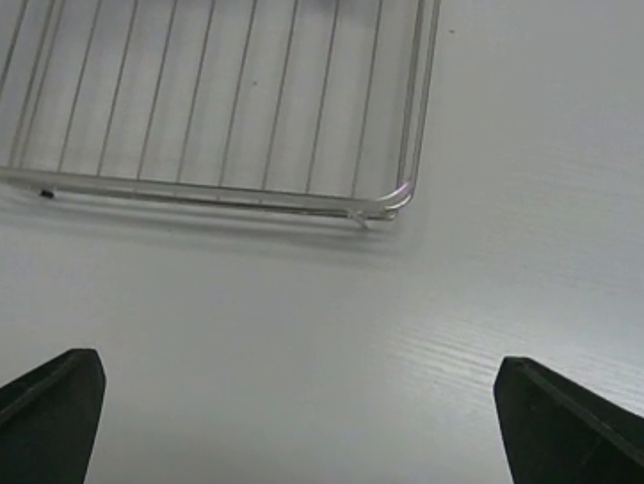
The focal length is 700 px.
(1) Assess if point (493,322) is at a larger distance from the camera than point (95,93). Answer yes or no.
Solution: no
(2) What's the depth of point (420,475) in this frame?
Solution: 16.5 in
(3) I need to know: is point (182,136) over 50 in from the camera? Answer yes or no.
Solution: no
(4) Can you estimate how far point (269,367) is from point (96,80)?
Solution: 10.0 in
